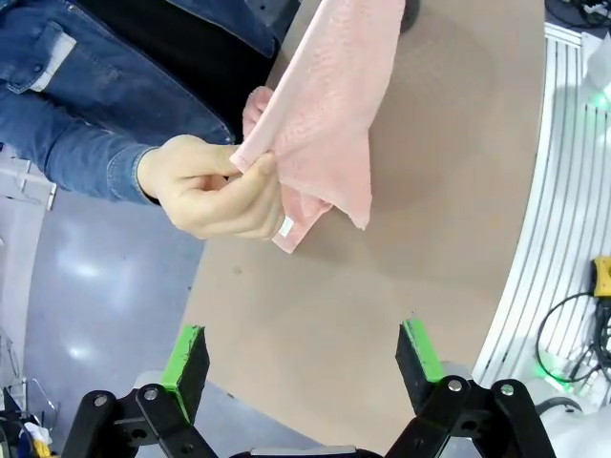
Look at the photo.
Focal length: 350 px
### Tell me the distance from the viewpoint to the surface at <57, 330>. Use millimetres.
about 2369 millimetres

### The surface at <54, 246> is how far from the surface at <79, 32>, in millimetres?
about 2864 millimetres

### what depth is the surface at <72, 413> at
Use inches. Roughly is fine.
about 87 inches

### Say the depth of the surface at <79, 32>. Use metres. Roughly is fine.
about 0.38 metres

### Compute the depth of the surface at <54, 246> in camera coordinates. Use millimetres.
about 2514 millimetres

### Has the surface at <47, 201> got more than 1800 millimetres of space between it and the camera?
yes

